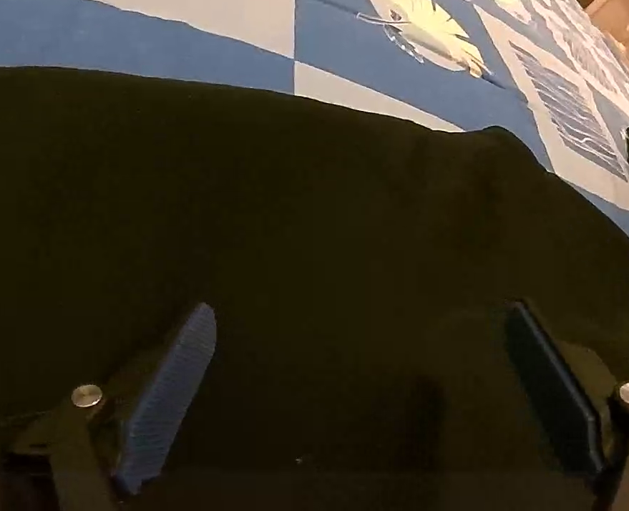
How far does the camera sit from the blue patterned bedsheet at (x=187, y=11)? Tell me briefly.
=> Its depth is about 0.197 m.
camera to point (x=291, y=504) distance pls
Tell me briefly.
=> Roughly 0.111 m.
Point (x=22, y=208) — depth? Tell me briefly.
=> 0.114 m, roughly.
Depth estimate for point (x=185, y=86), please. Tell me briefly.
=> The camera is 0.154 m from point (x=185, y=86).
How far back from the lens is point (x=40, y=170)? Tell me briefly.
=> That's 0.121 m.
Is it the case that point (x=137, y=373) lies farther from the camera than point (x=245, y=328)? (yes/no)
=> no
